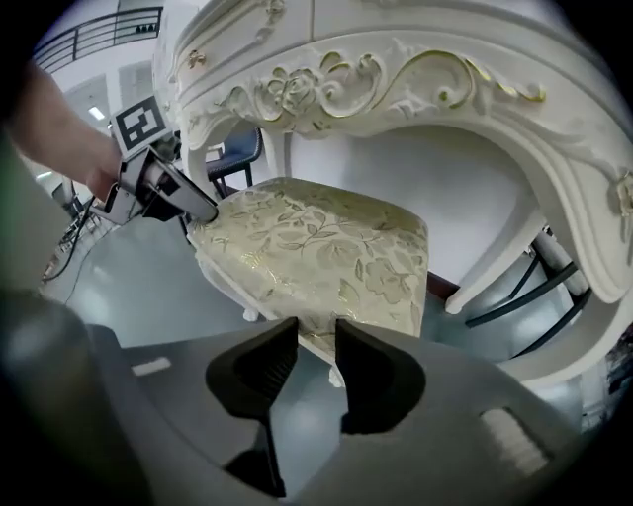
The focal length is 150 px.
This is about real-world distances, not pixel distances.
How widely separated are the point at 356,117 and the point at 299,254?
116 mm

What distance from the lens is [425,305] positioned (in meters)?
0.529

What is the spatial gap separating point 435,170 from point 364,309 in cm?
48.6

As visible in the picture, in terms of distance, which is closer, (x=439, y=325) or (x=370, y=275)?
(x=370, y=275)

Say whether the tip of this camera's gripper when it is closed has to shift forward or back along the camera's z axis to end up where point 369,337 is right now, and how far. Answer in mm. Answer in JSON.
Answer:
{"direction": "back", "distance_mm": 37}

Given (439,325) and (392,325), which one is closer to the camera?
(392,325)

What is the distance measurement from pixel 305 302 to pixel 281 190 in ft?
0.518

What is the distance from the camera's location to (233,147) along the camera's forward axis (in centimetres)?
62.4

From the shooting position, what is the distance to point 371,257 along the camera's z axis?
12.8 centimetres

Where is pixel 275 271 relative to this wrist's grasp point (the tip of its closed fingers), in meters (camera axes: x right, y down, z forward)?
(-0.027, -0.034, 0.015)

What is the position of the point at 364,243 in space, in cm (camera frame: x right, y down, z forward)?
(4.6, -0.5, 13.5)

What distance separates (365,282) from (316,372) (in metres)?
0.451

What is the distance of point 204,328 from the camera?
45.2cm

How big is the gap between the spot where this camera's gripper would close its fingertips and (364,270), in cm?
6.1

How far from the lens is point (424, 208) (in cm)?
42.5

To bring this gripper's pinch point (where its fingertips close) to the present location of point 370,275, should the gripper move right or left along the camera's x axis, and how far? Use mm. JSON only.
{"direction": "right", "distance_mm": 52}

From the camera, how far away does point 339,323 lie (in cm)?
8.8

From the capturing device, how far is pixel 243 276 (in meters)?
0.125

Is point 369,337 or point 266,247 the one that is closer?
point 369,337

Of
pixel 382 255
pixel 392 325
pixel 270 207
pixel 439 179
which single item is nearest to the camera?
pixel 392 325

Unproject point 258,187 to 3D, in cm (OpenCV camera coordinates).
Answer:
(-8.9, -9.6, 21.5)

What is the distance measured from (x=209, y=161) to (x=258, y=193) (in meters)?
0.596

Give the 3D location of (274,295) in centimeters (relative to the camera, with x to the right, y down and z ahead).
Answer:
(-3.4, 3.8, 11.7)

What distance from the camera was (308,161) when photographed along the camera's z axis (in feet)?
1.933

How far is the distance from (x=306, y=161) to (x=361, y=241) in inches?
23.48

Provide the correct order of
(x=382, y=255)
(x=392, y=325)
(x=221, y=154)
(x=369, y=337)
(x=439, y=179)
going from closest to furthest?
(x=369, y=337)
(x=392, y=325)
(x=382, y=255)
(x=439, y=179)
(x=221, y=154)

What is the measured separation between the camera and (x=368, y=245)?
0.135 metres
